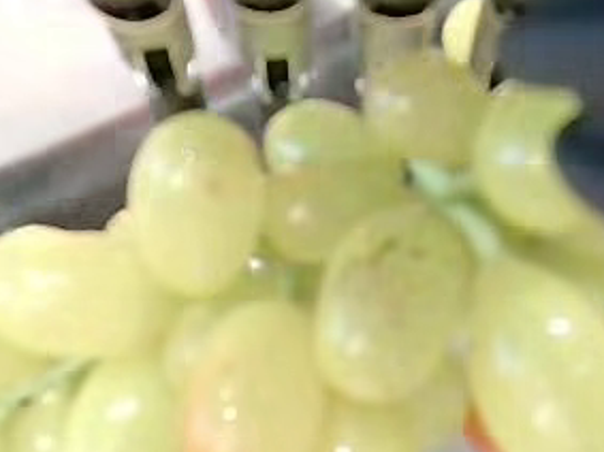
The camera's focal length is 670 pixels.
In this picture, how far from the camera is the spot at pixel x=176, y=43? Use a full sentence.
In camera coordinates, the spot at pixel x=176, y=43 has a depth of 15 cm.

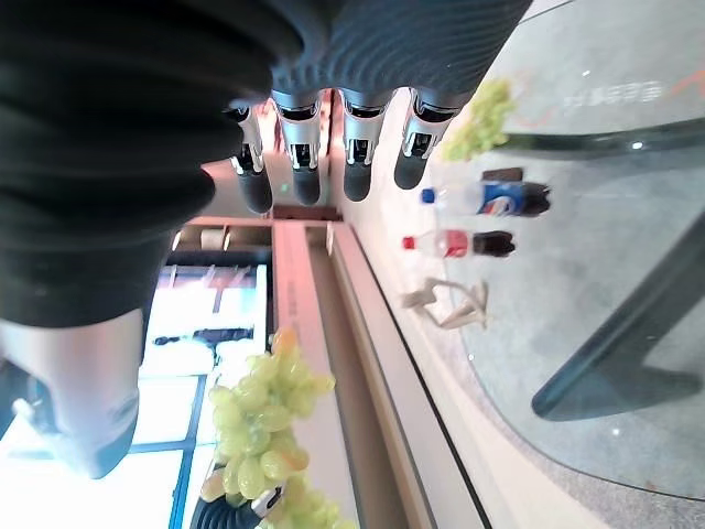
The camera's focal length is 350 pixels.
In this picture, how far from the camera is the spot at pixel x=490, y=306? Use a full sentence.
In camera coordinates, the spot at pixel x=490, y=306 has a depth of 75 cm.

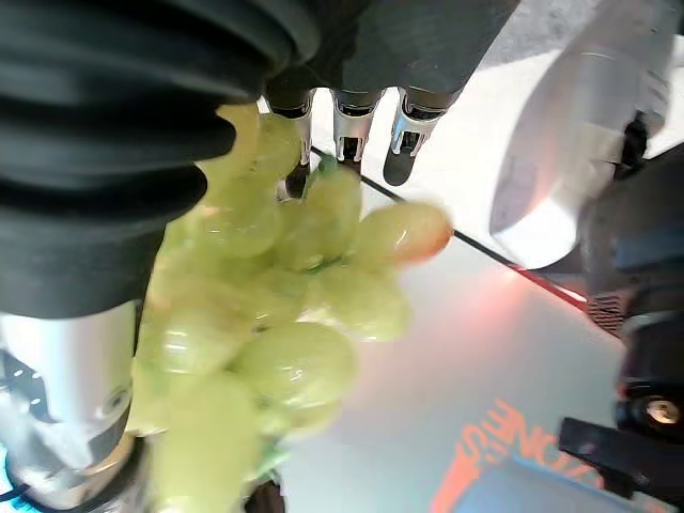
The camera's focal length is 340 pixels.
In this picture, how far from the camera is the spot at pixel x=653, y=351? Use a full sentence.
In camera coordinates, the spot at pixel x=653, y=351 has a depth of 13 cm.

